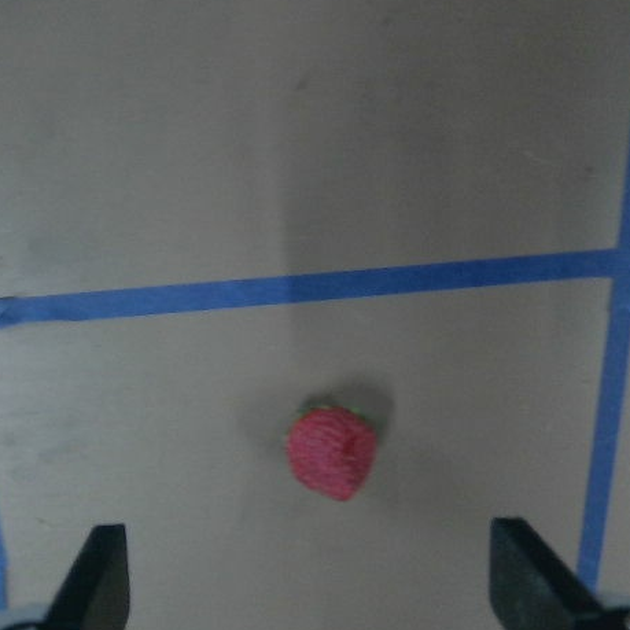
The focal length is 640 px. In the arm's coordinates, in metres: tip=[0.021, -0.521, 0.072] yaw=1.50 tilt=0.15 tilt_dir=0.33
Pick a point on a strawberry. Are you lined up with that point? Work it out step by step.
Strawberry: pixel (330, 442)
Spot straight below the gripper: (282, 432)
Gap right in the picture ≈ 0.014 m
Gap up in the picture ≈ 0.001 m
Picture right, in the arm's axes = (cos(yaw), sin(yaw)) = (cos(1.50), sin(1.50)) = (0.071, 0.997)
Picture up, in the arm's axes = (-sin(yaw), cos(yaw)) = (-0.997, 0.071)
Move = gap right · picture right + gap up · picture up = 0.014 · (0.071, 0.997) + 0.001 · (-0.997, 0.071) = (0.000, 0.014) m
Goal = tip + move = (0.021, -0.521) + (0.000, 0.014) = (0.021, -0.507) m
Distance to move = √(0.000² + 0.014²) = 0.014 m
Lined up (within 0.02 m)? 0.014 < 0.02, so yes
